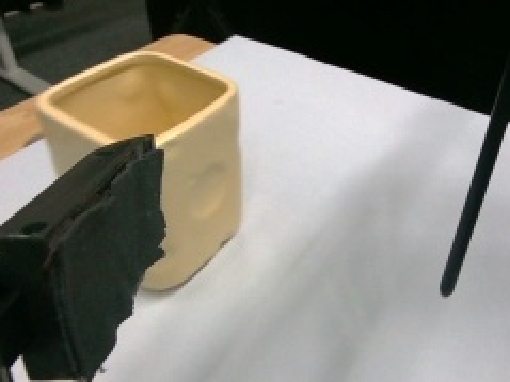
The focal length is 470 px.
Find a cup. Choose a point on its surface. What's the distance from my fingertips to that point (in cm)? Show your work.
Where the fingertips would meet: pixel (346, 178), depth ≈ 11.4 cm
Cup: pixel (146, 94), depth ≈ 29.2 cm
Ahead = object depth - fingertip depth = 29.2 - 11.4 = 17.8 cm
Right of the fingertips ≈ -11.1 cm
Down from the fingertips ≈ -4.1 cm
Distance = √(ahead² + right² + down²) = √(17.8² + (-11.1)² + (-4.1)²) = 21.4 cm
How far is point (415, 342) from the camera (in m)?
0.261
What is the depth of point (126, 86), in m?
0.281
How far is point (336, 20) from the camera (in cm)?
101.0
